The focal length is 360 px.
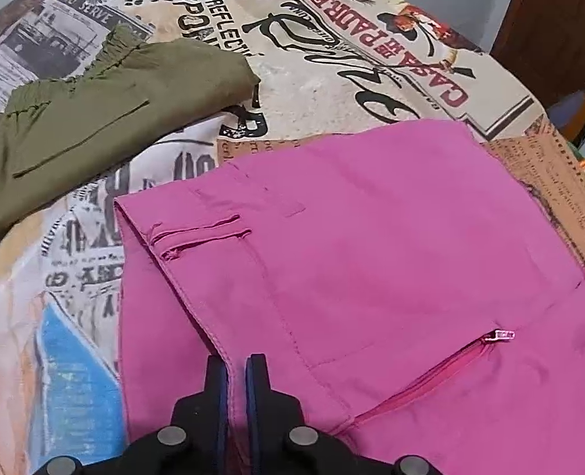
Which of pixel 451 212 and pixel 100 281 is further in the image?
pixel 451 212

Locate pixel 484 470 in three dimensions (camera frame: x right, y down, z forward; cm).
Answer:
(8.1, 8.7, 10.4)

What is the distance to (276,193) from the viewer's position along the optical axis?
20.3 cm

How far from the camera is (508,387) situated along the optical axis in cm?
13.0

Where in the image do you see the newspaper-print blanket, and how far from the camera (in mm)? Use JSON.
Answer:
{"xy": [350, 54], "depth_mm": 353}

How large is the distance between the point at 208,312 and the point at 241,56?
197 millimetres

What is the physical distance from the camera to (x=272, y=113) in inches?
10.76

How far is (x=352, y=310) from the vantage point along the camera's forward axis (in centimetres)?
14.8

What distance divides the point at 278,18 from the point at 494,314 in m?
0.419

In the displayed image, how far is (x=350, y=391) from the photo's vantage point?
11.9 centimetres

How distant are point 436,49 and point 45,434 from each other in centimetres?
52.5

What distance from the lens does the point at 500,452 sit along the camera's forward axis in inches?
4.32

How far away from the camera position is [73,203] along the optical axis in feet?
0.604

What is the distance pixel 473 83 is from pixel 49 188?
1.478ft

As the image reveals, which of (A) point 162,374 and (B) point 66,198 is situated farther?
(B) point 66,198

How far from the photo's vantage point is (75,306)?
14.2cm

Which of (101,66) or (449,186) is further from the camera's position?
(101,66)

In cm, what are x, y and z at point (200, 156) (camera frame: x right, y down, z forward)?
(-6.0, -5.5, 22.9)
